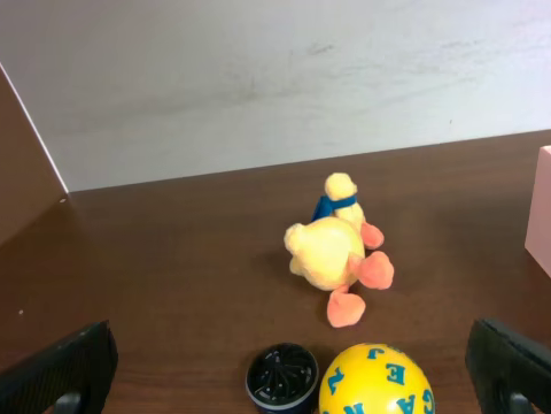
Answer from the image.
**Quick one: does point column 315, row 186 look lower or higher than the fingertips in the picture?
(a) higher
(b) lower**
a

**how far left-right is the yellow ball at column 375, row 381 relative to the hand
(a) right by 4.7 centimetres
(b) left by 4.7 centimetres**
a

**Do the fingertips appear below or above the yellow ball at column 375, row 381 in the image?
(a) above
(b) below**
a

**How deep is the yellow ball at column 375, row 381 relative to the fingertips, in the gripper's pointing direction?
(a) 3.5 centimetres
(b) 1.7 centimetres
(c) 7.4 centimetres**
c

